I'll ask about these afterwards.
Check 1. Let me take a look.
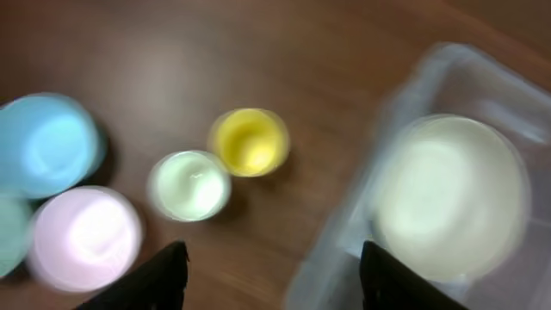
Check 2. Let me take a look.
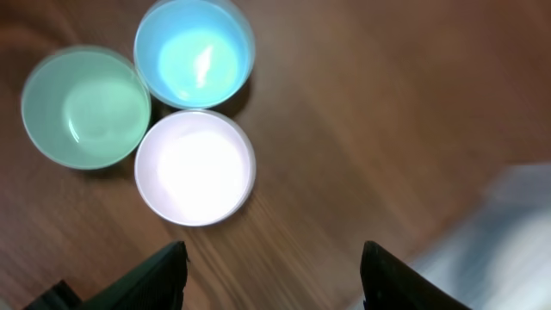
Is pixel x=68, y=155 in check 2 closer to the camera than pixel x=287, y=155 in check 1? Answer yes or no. yes
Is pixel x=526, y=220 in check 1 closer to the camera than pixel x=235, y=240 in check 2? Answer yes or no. no
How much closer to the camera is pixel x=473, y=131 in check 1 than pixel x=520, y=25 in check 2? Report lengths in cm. 5.5cm
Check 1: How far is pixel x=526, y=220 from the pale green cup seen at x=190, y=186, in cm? 50.6cm
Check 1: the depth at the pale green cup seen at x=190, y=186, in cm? 38.1cm
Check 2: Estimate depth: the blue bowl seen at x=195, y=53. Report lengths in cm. 33.4cm
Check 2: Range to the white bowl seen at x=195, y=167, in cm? 33.1cm
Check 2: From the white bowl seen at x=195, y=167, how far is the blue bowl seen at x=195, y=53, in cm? 13.7cm
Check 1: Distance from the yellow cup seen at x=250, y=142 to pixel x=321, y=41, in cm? 18.2cm
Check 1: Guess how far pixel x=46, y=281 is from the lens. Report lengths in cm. 36.0cm
